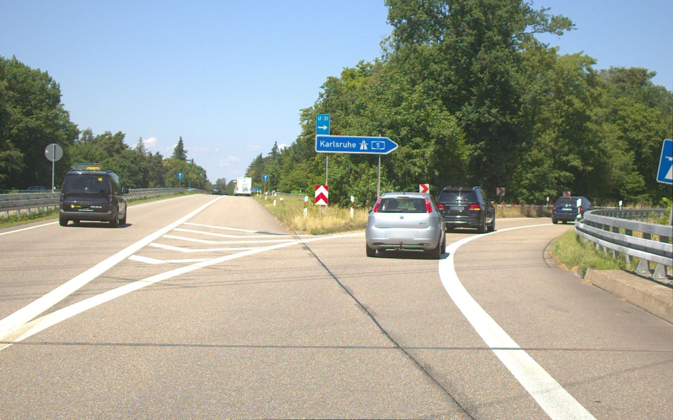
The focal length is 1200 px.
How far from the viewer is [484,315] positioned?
48.2 ft

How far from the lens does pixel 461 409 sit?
8427 mm

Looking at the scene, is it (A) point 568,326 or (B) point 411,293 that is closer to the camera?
(A) point 568,326

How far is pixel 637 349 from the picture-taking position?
1191 cm

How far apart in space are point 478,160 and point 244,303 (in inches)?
2249

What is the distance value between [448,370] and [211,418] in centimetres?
299

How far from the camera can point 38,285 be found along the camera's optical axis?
17155 mm

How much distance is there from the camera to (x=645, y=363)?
10832 mm

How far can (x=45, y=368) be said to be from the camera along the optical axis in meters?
9.85

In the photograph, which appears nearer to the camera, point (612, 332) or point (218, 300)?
point (612, 332)

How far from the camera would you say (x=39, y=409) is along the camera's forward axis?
8.14 meters

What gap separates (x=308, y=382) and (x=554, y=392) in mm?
1898

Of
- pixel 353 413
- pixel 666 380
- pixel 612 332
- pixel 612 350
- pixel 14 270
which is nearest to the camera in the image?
pixel 353 413

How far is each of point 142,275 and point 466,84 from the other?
56170 millimetres

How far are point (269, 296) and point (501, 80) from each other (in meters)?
57.5

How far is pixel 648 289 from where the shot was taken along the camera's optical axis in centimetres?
1664

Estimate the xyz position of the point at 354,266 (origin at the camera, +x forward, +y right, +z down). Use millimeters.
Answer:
(23023, 385, 1164)

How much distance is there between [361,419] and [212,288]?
9.91 meters

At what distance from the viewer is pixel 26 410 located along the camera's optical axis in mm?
8035

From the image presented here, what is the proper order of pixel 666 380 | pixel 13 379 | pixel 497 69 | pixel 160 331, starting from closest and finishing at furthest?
1. pixel 13 379
2. pixel 666 380
3. pixel 160 331
4. pixel 497 69

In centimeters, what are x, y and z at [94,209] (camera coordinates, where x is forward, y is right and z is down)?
(3643, -726, 10)

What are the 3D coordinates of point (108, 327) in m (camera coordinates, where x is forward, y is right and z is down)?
(12.77, -2.40, 1.28)

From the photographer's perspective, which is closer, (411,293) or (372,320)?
(372,320)
